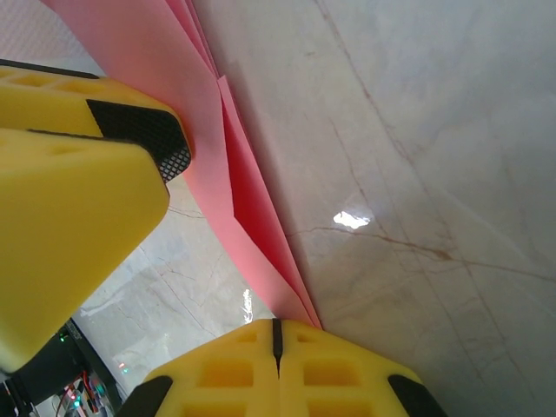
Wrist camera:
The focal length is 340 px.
<question>Please tell me the depth of the pink paper at (248, 217) as seen from the camera. (in centimetres) Answer in a sentence.</question>
<answer>The depth of the pink paper at (248, 217) is 8.6 cm.</answer>
<question>Could you tell me how far apart the table at (417, 156) and the pink paper at (248, 217) really are (centimetres)? Answer in a sentence.</question>
<answer>The 3D distance between the table at (417, 156) and the pink paper at (248, 217) comes to 4.5 cm.</answer>
<question>camera to the point at (171, 73) longer than camera to the table at (417, 156)?</question>
<answer>yes</answer>
<question>distance from the point at (171, 73) to the point at (290, 212) (centimetres)? Answer in a sentence.</question>
<answer>The distance separating the point at (171, 73) and the point at (290, 212) is roughly 4.8 cm.</answer>
<question>In terms of distance from the camera, by what margin does the point at (162, 301) exceed the point at (290, 212) (centimetres)? Answer in a sentence.</question>
<answer>The additional distance from the camera to the point at (162, 301), beyond the point at (290, 212), is 8.2 cm.</answer>
